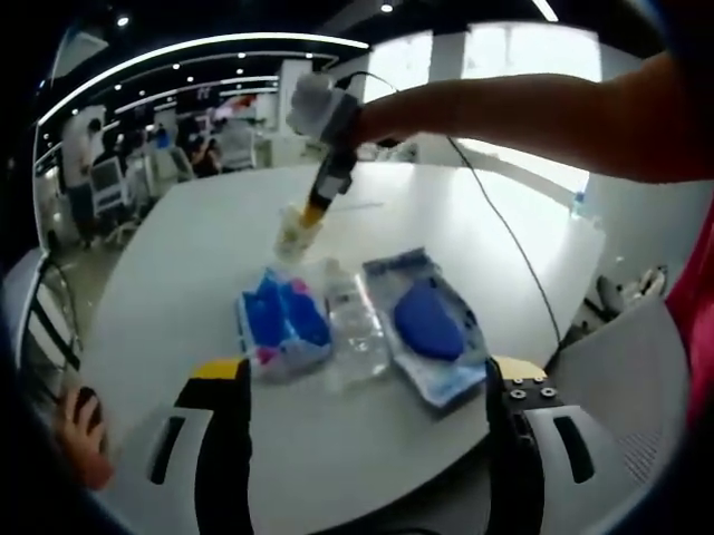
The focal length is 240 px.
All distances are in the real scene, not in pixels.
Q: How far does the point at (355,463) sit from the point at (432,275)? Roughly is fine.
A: 26 centimetres
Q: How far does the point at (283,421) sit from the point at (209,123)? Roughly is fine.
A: 333 centimetres
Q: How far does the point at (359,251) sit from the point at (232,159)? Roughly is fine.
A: 293 centimetres
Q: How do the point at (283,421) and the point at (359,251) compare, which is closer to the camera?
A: the point at (283,421)
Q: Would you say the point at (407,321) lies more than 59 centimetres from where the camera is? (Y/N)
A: N
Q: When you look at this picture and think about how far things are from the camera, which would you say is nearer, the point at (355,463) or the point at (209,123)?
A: the point at (355,463)
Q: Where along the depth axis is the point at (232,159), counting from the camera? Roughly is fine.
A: 246 centimetres
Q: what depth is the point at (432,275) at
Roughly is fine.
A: 33 centimetres
